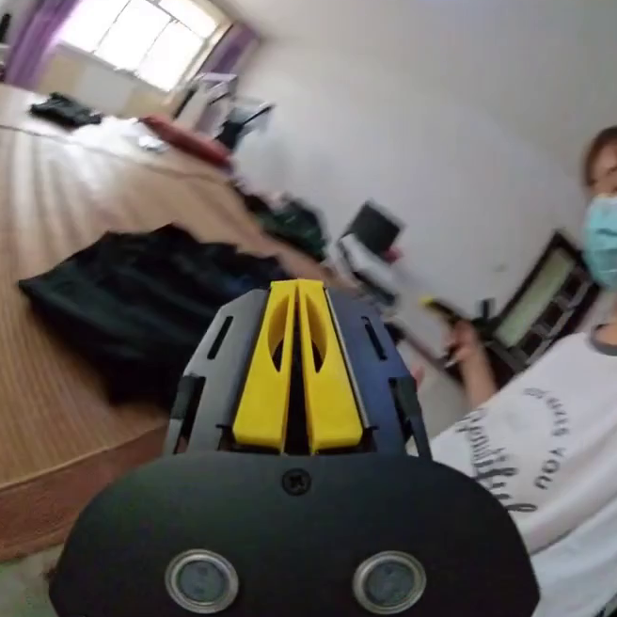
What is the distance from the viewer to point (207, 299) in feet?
1.25

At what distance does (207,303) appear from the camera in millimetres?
378

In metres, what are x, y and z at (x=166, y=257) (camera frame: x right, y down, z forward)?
(-0.229, -0.079, 0.382)

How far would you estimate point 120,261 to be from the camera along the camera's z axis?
313 millimetres

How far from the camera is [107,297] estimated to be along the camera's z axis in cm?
26.2

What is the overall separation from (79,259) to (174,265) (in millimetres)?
148

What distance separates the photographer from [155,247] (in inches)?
14.96

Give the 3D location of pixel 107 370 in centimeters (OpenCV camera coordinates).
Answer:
(-19.0, 6.4, 20.6)

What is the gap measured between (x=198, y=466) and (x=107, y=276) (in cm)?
33.9

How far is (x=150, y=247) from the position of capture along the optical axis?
0.37 metres

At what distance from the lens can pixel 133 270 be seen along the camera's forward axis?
12.56 inches

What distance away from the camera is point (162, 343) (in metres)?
0.27

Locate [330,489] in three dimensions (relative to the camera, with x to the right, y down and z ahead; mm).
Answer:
(5, 38, 48)

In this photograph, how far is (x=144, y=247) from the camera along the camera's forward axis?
1.178 ft
